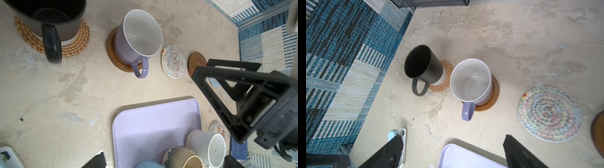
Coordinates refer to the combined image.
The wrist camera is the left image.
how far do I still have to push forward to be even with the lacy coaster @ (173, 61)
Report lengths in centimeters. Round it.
~34 centimeters
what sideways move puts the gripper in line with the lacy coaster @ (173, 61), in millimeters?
Right 35 millimeters
